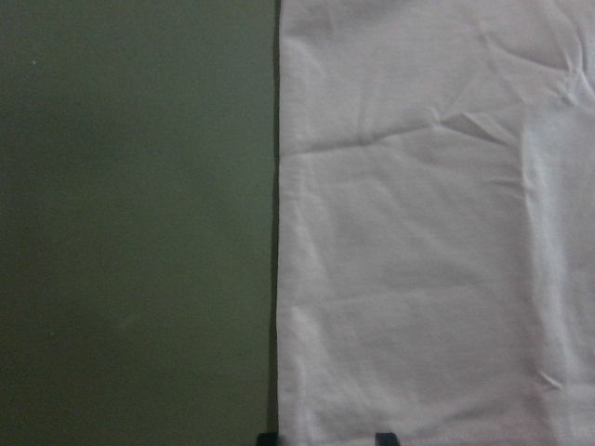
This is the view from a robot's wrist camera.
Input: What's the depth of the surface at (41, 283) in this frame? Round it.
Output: 16 cm
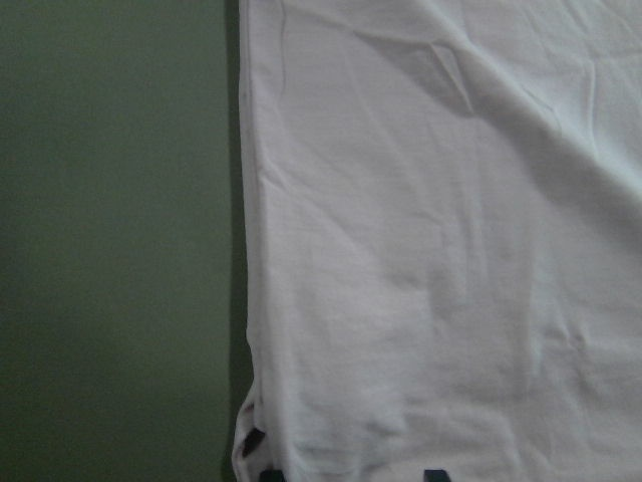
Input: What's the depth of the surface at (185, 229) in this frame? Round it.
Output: 18 cm
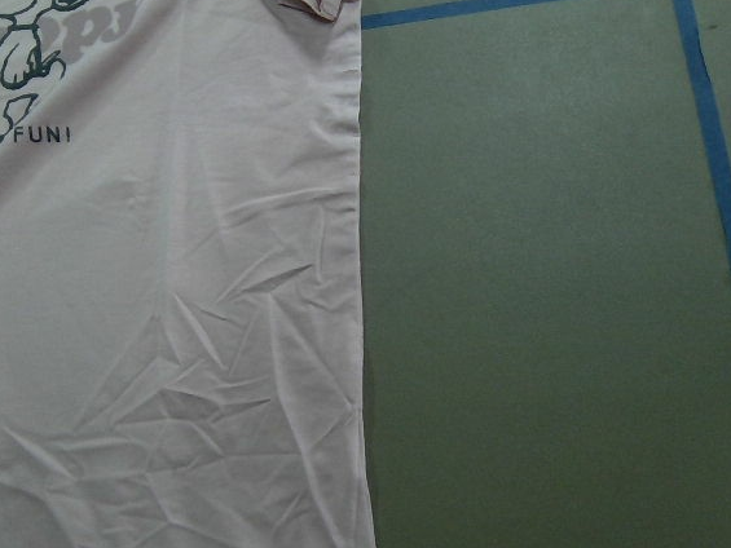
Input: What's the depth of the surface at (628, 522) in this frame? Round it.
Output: 26 cm
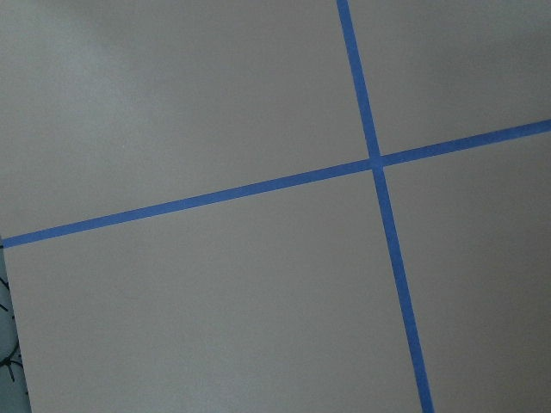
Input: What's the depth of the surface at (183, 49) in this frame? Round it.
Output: 40 cm
